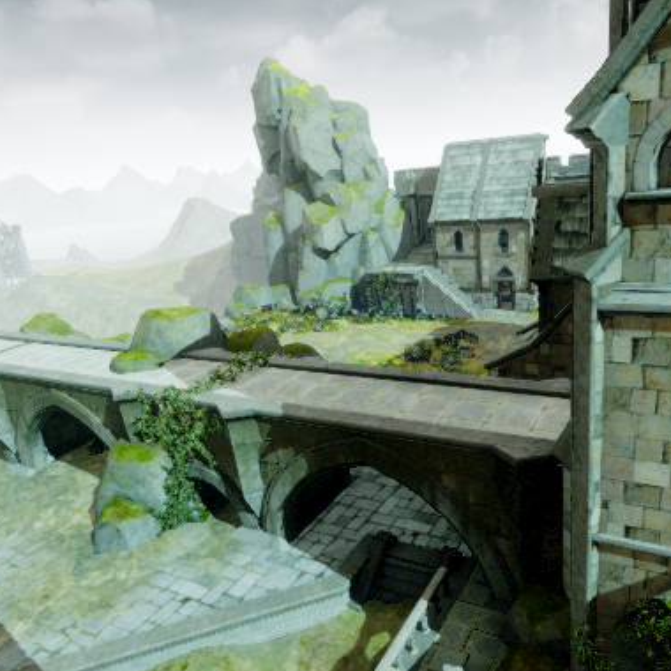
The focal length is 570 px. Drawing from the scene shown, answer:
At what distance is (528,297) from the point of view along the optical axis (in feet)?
145

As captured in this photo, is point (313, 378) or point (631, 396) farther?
point (313, 378)

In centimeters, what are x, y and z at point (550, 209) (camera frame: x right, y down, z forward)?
(789, -460, 1997)

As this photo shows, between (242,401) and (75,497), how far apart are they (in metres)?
10.8

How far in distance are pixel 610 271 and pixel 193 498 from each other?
1733cm

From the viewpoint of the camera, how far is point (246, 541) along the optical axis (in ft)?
64.5

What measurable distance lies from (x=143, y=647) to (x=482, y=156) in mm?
42275

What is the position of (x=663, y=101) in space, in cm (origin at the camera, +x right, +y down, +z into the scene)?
(468, -334, 763)

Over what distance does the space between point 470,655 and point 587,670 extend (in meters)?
3.36

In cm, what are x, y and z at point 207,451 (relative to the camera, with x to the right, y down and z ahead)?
(-424, 400, 1999)

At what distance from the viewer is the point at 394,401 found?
17237 millimetres

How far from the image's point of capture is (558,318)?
19.2 meters

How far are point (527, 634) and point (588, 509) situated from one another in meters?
4.88

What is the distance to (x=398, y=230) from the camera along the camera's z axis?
51.6m

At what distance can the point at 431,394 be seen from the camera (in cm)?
1731

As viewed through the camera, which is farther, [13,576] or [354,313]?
[354,313]

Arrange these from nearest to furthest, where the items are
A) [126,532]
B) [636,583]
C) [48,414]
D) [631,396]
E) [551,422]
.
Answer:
[631,396] → [636,583] → [551,422] → [126,532] → [48,414]

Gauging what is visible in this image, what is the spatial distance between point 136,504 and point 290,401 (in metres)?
6.96

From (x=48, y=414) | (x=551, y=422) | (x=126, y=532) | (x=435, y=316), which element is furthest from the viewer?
(x=435, y=316)

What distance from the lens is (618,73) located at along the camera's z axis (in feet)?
25.2

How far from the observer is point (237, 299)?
52.2m

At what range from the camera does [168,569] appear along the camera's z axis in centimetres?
1894
